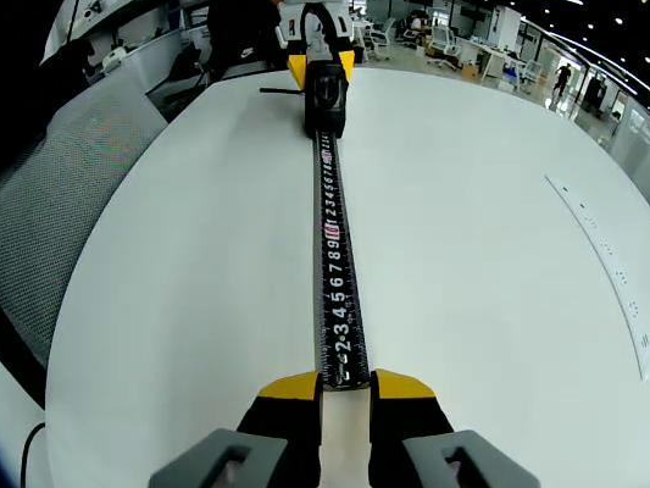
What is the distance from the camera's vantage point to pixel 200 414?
109mm

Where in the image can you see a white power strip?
(610, 270)

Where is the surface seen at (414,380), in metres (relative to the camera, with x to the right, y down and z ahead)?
(0.035, 0.055, 0.089)

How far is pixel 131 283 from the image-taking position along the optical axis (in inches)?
6.30

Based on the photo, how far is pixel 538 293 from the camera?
140 millimetres

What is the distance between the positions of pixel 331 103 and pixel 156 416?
1.035 ft

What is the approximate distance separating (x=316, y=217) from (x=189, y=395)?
150mm

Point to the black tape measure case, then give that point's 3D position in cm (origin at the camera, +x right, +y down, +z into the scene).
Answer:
(326, 96), at (-0.2, -16.0, 24.9)

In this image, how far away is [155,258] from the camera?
0.174 metres

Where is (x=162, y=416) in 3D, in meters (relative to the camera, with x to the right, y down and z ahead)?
(-0.099, 0.101, 0.105)

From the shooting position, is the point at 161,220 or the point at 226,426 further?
the point at 161,220

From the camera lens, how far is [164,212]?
0.204 m

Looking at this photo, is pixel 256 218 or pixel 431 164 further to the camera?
pixel 431 164

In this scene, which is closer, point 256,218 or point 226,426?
point 226,426

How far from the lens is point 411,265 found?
16.3cm

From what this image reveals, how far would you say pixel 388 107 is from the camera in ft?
1.129

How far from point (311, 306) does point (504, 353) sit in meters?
0.123

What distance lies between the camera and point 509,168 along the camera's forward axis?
245mm

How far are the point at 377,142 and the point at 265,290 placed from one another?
207 mm
